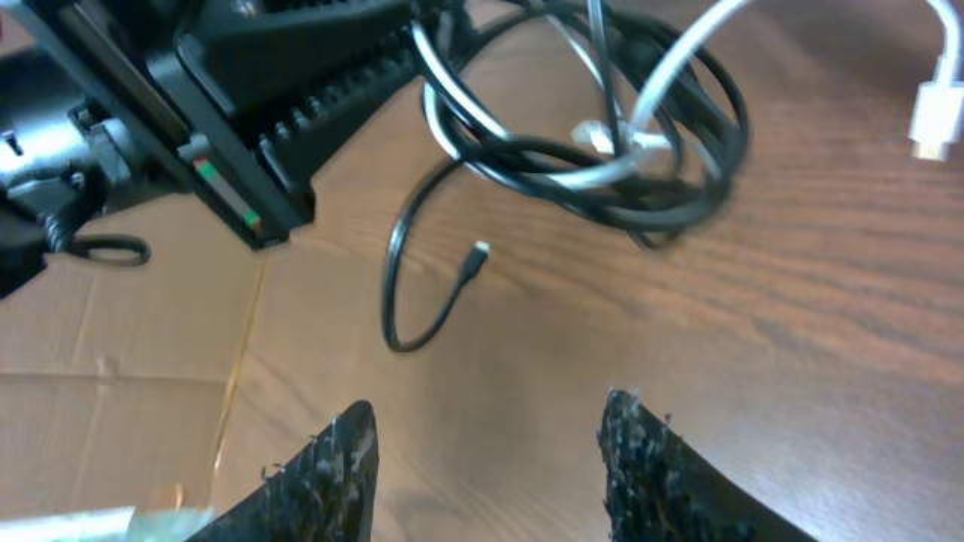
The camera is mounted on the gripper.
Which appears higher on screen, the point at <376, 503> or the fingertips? The fingertips are higher in the photo.
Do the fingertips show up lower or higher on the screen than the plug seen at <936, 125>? The fingertips are lower in the picture.
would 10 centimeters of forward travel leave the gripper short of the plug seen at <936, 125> yes
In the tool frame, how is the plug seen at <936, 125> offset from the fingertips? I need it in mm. It's 206 millimeters to the right, 39 millimeters up and 156 millimeters forward.
